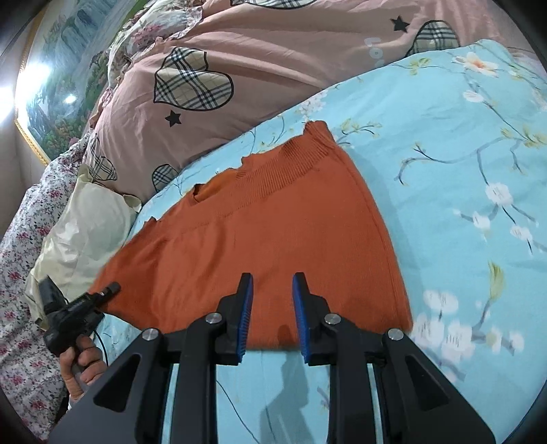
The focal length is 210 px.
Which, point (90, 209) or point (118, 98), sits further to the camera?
point (90, 209)

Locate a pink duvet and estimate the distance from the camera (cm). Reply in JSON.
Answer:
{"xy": [274, 68], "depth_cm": 34.1}

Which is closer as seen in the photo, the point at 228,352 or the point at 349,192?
the point at 228,352

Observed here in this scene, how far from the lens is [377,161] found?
211 millimetres

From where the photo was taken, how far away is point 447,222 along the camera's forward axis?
127 millimetres

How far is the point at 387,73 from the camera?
268mm

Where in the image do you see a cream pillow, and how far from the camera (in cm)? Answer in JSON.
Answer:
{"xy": [89, 225], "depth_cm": 51.7}

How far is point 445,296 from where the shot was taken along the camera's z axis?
101 millimetres

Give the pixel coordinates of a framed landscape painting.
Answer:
(58, 85)

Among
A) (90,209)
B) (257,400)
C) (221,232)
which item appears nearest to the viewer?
(257,400)

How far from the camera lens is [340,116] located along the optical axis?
29.0 cm

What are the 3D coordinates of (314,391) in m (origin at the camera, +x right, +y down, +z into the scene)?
(0.032, 0.119, 0.115)

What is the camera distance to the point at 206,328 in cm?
7.1

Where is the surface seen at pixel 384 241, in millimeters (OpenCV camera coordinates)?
(89, 12, 147)

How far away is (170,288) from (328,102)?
16.33 inches

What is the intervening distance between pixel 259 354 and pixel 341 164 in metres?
0.21

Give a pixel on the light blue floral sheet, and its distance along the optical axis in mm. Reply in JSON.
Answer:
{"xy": [444, 171], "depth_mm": 148}

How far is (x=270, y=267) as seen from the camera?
0.683ft

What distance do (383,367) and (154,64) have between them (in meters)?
0.60

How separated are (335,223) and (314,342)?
0.448 ft

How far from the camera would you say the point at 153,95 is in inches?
14.91

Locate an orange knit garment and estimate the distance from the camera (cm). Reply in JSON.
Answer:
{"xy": [260, 219], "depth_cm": 26.2}
